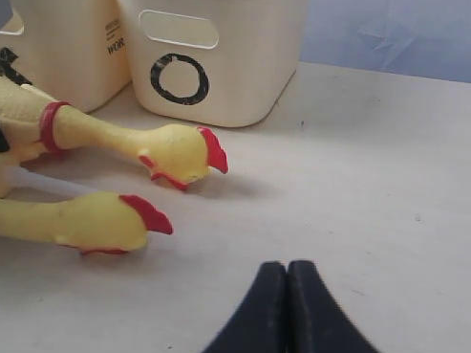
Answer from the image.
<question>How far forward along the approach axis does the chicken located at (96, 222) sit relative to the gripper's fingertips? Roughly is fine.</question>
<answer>About 7 inches along the axis.</answer>
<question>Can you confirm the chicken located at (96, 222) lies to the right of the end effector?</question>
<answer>No.</answer>
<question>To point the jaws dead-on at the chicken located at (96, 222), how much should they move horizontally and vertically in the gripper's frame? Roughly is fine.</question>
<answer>You'd move 5 inches left and 3 inches down.</answer>
